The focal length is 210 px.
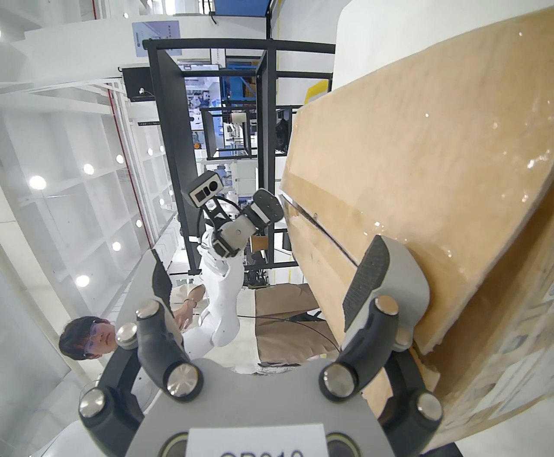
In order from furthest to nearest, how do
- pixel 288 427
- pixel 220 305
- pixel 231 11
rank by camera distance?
pixel 231 11 → pixel 220 305 → pixel 288 427

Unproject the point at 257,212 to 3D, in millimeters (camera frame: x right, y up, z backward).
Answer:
(-25, 20, -348)

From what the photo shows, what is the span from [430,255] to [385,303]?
0.04 m

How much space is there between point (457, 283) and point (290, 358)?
94.7 centimetres

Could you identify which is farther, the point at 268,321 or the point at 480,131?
the point at 268,321

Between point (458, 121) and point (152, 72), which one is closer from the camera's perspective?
point (458, 121)

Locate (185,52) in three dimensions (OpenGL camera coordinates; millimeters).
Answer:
(-1034, 2044, -2334)

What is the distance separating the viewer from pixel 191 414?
50 millimetres

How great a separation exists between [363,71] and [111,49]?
3.52 m

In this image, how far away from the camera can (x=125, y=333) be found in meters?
0.07

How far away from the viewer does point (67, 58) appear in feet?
7.69

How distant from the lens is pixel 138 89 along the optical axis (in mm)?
2640

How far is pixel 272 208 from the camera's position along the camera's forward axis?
13.05 inches

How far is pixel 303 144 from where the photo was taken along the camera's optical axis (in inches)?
11.08

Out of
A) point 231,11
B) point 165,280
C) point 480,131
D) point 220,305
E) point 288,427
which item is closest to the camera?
point 288,427

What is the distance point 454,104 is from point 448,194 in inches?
1.44

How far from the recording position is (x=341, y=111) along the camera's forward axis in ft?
0.56

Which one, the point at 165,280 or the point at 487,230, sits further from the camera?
the point at 165,280

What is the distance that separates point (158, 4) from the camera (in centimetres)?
313.4

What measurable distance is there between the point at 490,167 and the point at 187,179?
0.82 m

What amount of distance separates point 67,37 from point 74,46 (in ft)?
0.46

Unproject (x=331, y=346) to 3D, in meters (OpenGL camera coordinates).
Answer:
(0.250, -0.515, -0.880)

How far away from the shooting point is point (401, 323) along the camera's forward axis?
76 millimetres
